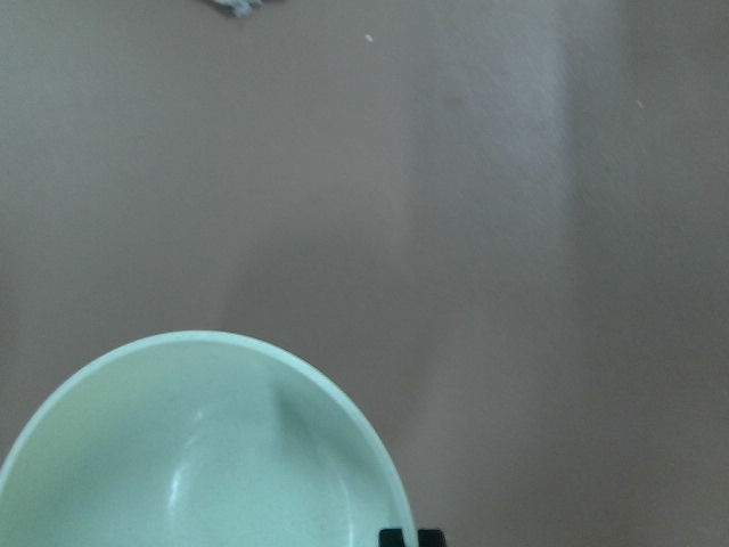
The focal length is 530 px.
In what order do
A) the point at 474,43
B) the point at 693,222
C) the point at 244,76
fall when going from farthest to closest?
the point at 244,76
the point at 474,43
the point at 693,222

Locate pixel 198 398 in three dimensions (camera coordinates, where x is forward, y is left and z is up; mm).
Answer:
(207, 66, -50)

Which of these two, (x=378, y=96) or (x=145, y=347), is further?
(x=378, y=96)

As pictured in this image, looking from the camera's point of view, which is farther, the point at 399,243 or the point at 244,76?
the point at 244,76

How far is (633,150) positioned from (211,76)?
287mm

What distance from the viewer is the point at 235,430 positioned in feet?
0.692

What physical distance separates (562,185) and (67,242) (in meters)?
0.341

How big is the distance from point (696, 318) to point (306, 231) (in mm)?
225

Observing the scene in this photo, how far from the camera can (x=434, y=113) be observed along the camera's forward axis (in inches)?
13.15

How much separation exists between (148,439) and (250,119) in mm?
236

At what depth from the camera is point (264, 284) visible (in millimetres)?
338

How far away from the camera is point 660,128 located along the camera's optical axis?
298mm

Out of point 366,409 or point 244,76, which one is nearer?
point 366,409

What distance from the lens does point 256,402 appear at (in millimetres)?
209

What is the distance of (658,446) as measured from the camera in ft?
0.871

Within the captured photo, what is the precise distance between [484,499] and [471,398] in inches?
2.08

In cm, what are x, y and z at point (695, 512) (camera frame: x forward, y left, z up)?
(25.6, -16.1, -11.7)

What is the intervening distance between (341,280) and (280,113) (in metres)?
0.127

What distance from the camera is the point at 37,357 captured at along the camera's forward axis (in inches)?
14.56

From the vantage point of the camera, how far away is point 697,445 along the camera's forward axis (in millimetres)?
261

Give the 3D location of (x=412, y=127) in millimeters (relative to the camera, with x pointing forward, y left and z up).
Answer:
(336, -30, 92)

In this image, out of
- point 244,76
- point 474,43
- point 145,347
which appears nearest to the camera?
point 145,347

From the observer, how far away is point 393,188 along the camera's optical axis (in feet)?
1.083
